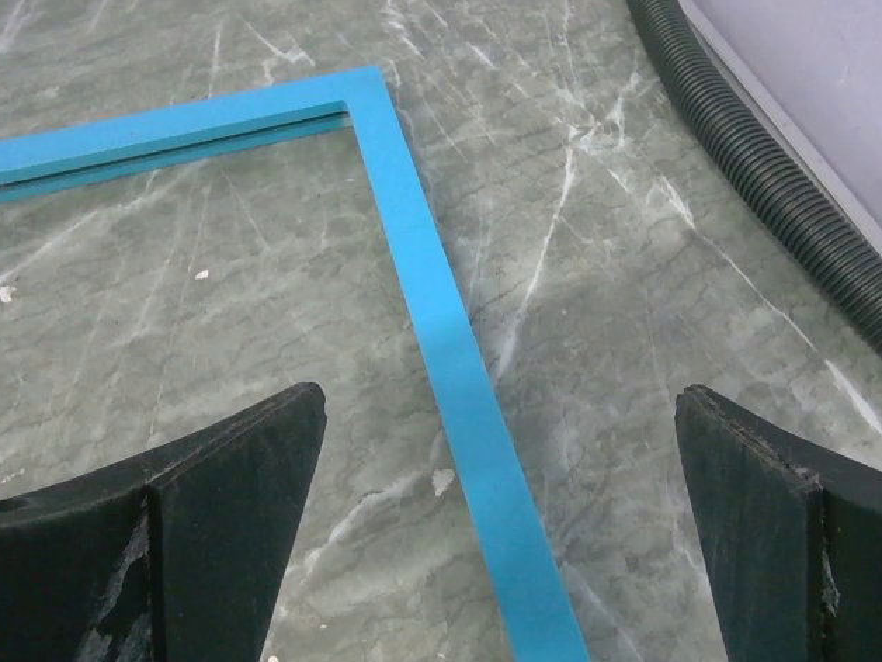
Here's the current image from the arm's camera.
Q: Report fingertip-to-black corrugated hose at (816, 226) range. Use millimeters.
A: 168 millimetres
